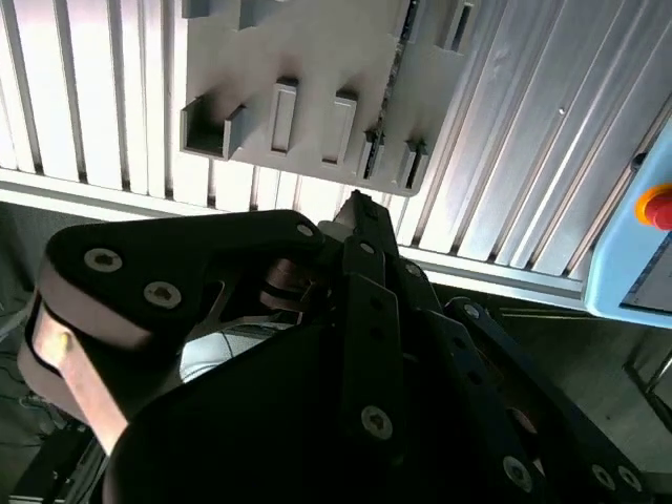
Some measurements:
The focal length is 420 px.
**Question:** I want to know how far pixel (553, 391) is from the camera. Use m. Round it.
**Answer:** 0.10 meters

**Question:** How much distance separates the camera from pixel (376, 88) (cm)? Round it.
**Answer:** 33 centimeters

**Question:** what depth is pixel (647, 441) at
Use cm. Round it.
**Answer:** 165 centimeters

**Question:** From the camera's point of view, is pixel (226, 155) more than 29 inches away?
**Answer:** no

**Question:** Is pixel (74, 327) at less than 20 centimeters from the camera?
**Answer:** yes

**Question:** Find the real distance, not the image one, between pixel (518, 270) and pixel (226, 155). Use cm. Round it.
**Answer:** 30 centimeters

